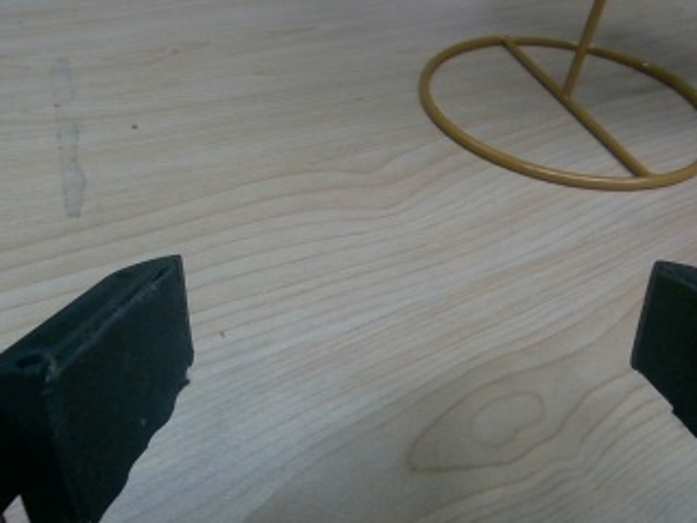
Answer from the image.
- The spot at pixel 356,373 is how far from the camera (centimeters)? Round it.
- Close to 14 centimeters.
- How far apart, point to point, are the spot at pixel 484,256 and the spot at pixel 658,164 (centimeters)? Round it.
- Somewhere around 12 centimeters.
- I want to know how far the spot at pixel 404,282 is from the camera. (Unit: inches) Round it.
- It's 7 inches away.
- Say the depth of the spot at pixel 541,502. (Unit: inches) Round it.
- Looks like 5 inches.
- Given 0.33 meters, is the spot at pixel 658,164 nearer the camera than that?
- Yes.
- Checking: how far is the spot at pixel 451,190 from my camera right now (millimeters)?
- Its depth is about 207 millimeters.
